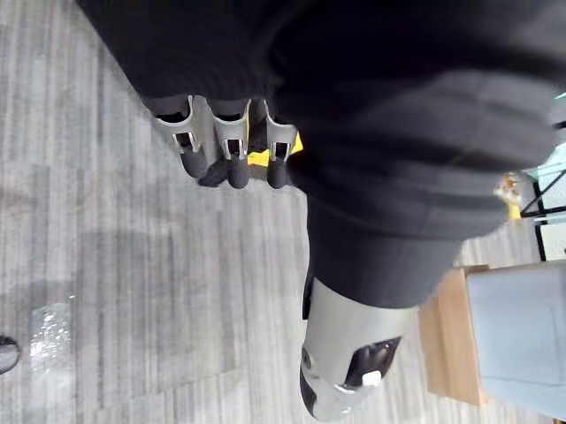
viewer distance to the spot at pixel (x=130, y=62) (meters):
0.07
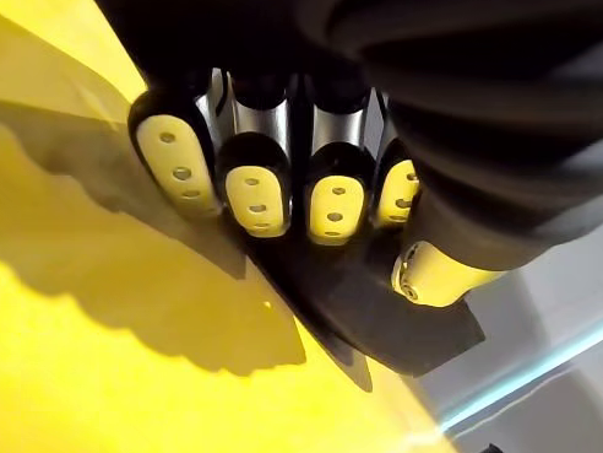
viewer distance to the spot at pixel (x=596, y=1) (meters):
0.03
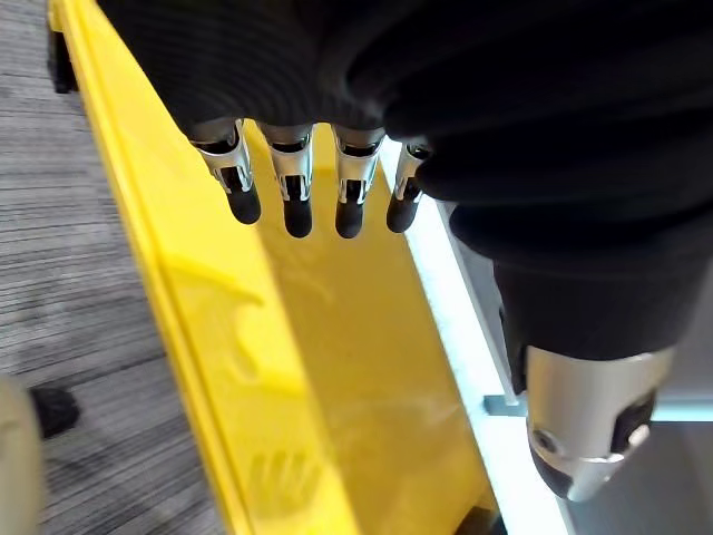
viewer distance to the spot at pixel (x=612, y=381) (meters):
0.06
